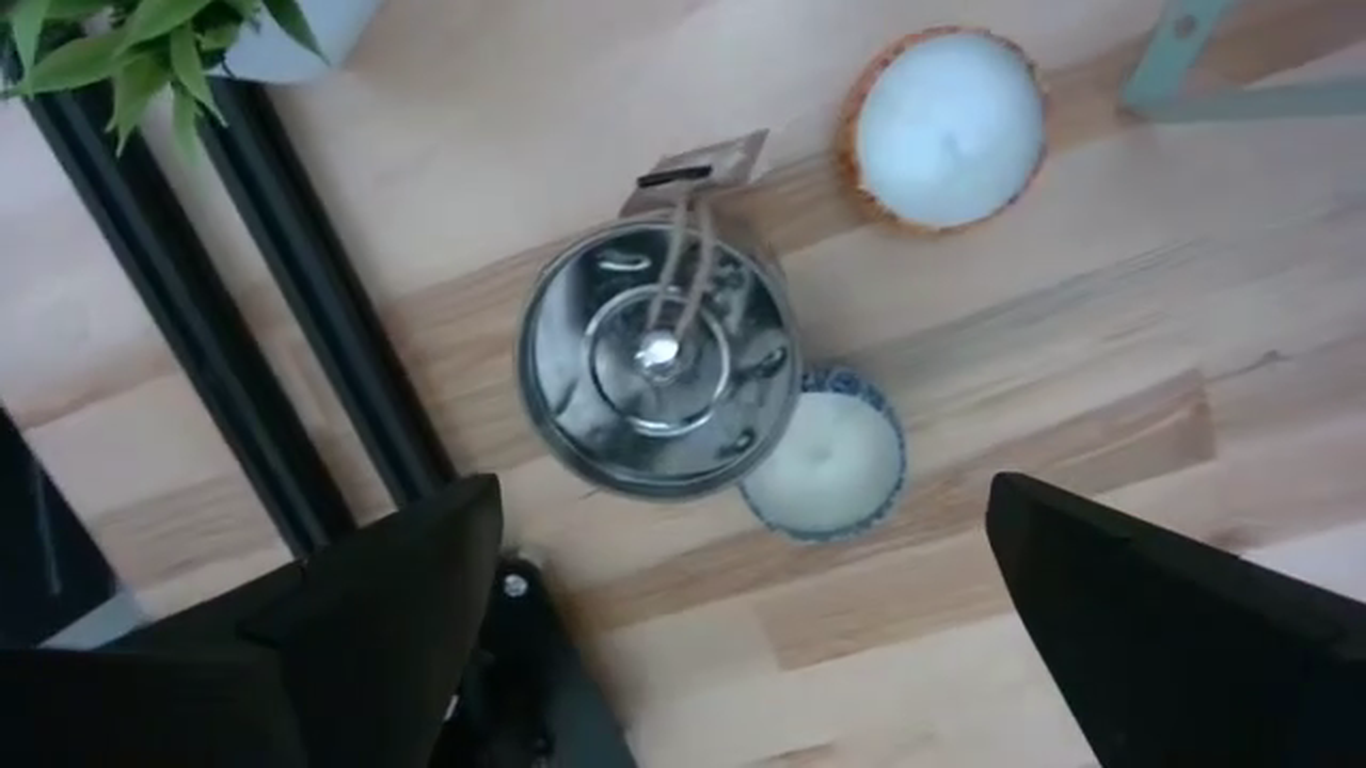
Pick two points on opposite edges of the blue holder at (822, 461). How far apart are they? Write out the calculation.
Physical size ≈ 6.6 cm
Edge pixels: (790, 535), (878, 391)
Size in pixels = sqrt((878 - 790)^2 + (535 - 391)^2) = 169 px
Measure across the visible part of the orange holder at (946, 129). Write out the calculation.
Physical size ≈ 6.3 cm
Edge pixels: (839, 130), (1042, 130)
Size in pixels = 1042 - 839 = 203 px
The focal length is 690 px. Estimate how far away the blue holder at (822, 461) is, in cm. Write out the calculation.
Distance = focal length * physical size / size in pixels = 690 * 6.6 / 169 = 26.9 cm
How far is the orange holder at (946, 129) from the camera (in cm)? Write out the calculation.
Distance = focal length * physical size / size in pixels = 690 * 6.3 / 203 = 21.4 cm
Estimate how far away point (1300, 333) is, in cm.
26.7
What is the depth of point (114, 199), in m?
0.261
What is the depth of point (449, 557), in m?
0.087
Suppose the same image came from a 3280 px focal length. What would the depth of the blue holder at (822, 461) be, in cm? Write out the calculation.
Distance = focal length * physical size / size in pixels = 3280 * 6.6 / 169 = 128.1 cm
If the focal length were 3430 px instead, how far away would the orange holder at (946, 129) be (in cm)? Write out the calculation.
Distance = focal length * physical size / size in pixels = 3430 * 6.3 / 203 = 106.4 cm
